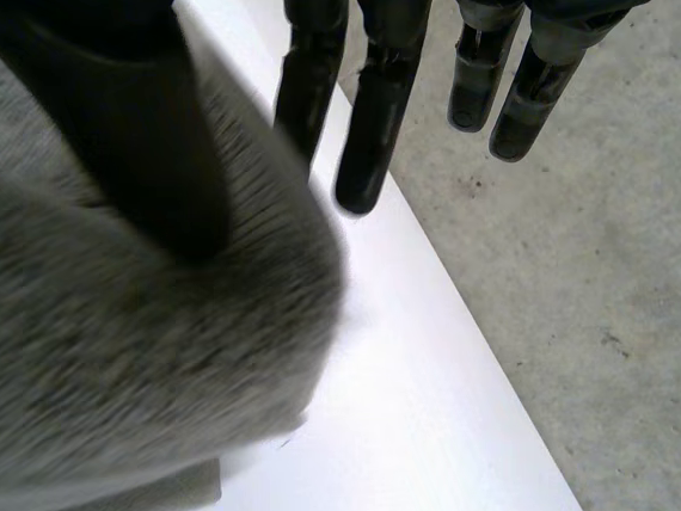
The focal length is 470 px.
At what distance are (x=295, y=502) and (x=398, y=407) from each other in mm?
115

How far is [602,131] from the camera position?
462mm

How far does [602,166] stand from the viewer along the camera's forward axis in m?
0.463

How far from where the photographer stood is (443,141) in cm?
53.6

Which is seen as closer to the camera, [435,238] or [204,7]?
[204,7]

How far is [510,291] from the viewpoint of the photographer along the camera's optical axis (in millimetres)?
503

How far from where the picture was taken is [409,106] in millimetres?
555

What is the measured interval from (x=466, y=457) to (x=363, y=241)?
17.7cm

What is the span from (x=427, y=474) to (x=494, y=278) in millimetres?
279

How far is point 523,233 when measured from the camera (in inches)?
19.57

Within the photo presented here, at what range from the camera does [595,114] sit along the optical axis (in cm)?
46.5

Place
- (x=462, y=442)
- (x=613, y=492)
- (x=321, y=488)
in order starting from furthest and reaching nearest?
1. (x=613, y=492)
2. (x=462, y=442)
3. (x=321, y=488)

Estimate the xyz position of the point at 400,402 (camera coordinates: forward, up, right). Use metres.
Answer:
(0.297, -0.093, 0.038)

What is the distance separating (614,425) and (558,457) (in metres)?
0.064

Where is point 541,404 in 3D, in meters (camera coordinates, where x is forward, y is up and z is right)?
(0.489, -0.154, 0.208)

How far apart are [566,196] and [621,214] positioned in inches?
2.02

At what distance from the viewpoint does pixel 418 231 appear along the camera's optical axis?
1.736ft

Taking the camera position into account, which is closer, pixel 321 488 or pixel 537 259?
pixel 321 488

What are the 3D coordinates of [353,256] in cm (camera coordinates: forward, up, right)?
(35.0, -0.1, 0.9)

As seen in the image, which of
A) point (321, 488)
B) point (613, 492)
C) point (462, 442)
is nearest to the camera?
point (321, 488)

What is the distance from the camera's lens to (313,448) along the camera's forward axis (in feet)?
0.704

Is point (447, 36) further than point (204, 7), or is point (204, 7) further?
point (447, 36)

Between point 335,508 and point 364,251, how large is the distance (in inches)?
7.97
